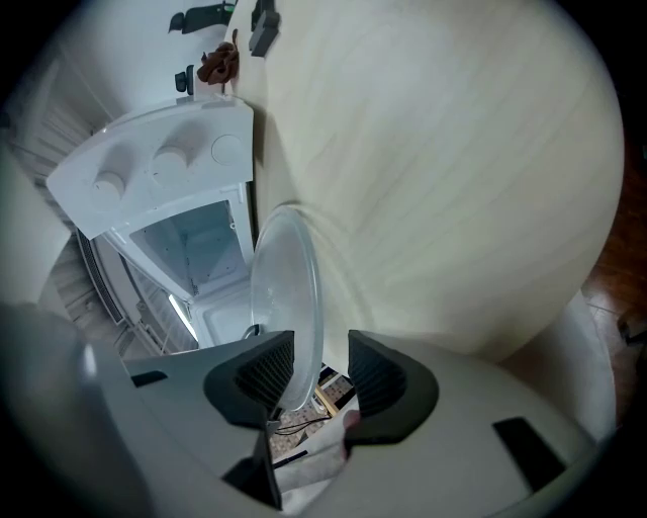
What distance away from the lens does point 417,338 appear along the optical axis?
97mm

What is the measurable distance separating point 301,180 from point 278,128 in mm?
67

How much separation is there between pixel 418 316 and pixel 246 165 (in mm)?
233

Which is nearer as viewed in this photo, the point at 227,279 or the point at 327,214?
the point at 327,214

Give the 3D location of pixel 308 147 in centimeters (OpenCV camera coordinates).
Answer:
(-1.0, -8.7, 10.4)

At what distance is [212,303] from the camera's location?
377 mm

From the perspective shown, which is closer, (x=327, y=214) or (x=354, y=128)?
(x=354, y=128)

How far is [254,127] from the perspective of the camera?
0.557ft

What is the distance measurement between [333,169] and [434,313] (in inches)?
4.28

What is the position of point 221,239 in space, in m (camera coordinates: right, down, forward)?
(-0.368, -0.068, 0.502)

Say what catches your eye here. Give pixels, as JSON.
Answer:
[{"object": "plate", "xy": [288, 292]}]

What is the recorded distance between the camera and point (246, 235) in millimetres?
315

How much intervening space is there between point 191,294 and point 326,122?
1.623ft

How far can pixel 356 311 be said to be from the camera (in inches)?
5.22

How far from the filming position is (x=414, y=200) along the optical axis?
0.202ft

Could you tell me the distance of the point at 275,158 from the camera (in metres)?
0.153

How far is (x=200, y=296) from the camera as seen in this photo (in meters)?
0.370

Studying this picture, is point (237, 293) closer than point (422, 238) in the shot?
No
